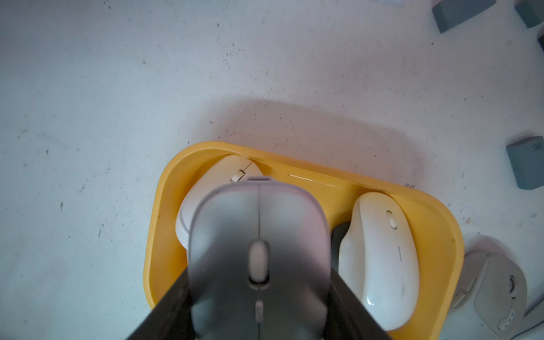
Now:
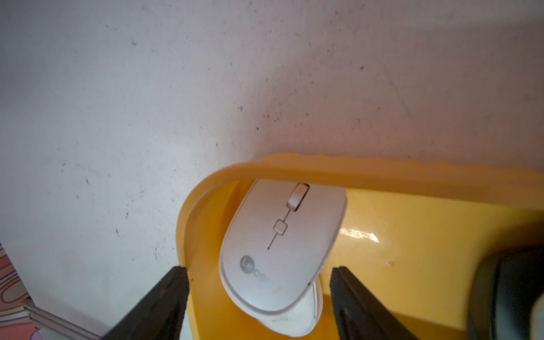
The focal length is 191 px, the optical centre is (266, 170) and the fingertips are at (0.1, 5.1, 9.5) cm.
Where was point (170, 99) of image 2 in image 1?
[160, 104]
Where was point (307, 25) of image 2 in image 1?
[256, 89]
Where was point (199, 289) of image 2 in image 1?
[159, 230]
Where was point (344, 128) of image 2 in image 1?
[269, 147]
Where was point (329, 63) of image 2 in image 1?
[265, 111]
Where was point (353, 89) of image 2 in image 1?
[276, 127]
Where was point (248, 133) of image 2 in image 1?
[212, 138]
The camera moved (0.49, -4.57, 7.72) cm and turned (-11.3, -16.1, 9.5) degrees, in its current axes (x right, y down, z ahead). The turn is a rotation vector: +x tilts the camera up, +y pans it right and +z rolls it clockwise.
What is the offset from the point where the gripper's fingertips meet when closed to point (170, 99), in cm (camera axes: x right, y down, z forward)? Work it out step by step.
Same point in image 1: (160, 104)
Lens distortion: small
Without the rotation = (160, 104) rotated by (11.3, 16.1, -9.5) degrees = (205, 83)
Parallax in x = 205 - 170 = 35 px
Pixels from centre = 205 - 266 = -61 px
Depth = (focal length × move right - pixels from centre × move ahead) / parallax = (191 × 0.49 - (-61) × 7.72) / 35 = (93.59 - (-470.92)) / 35 = 564.51 / 35 = 16.1 cm
Right of the camera ≈ -8.1 cm
Down from the camera ≈ -5.5 cm
Offset = (right, down, depth) - fingertips = (-8.1, -5.5, 16.1) - (0.1, 5.1, 9.5) = (-8.2, -10.6, 6.6) cm
If I closed now, would that point be between the fingertips? no
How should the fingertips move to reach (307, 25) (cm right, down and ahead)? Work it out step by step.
Same point in image 1: (256, 89)
Lens distortion: small, but non-square pixels can throw off triangulation
Depth by eye ≈ 11.2 cm
Right of the camera ≈ 2.4 cm
Down from the camera ≈ -7.9 cm
Offset = (right, down, depth) - fingertips = (2.4, -7.9, 11.2) - (0.1, 5.1, 9.5) = (2.3, -13.0, 1.7) cm
If I closed now, would that point be between the fingertips? no
